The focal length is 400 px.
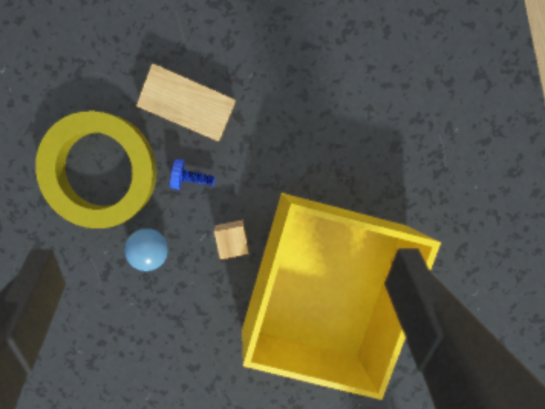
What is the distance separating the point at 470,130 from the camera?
0.429m

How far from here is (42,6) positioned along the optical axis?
36.8cm

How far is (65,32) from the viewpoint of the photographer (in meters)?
0.374

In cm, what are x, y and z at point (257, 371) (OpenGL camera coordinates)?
(-1.7, -19.0, -45.0)

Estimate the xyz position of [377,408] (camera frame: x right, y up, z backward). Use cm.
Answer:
(11.9, -23.5, -47.1)

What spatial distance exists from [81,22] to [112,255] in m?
0.234

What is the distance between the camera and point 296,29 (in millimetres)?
396

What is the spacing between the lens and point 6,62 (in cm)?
37.2

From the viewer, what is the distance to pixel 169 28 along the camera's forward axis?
1.259 feet

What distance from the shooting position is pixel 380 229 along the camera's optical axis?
363mm

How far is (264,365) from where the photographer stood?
37.4 cm
